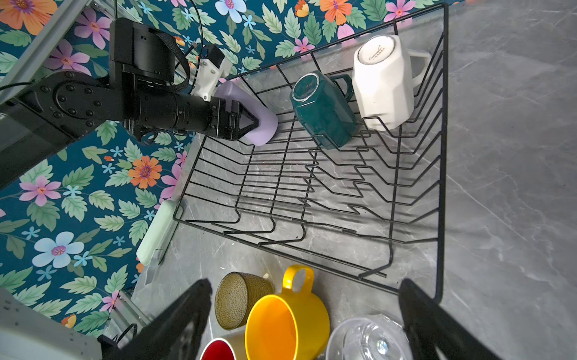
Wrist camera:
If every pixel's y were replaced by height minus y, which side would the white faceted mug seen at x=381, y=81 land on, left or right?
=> right
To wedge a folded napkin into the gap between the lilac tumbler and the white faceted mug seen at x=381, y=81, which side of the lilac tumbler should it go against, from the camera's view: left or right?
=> right
